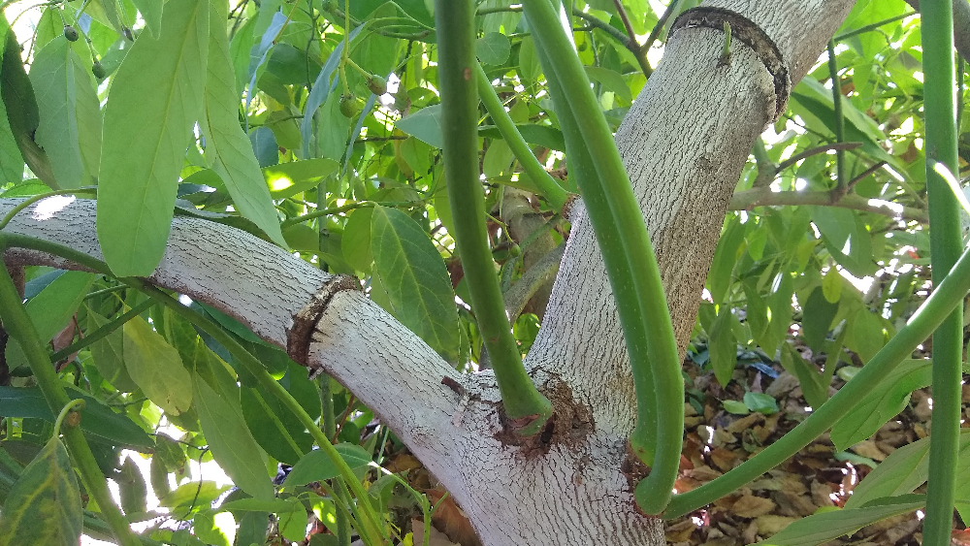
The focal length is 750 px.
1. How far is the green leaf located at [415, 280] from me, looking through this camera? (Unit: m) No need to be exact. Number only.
0.56
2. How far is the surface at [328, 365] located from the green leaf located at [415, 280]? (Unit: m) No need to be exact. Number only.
0.13
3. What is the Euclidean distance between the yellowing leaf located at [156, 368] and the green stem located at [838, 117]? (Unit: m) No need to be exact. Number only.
0.63
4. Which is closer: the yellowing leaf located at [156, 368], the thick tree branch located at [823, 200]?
yellowing leaf
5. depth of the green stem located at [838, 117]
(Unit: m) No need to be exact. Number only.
0.66
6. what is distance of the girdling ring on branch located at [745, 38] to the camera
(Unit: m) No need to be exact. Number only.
0.51
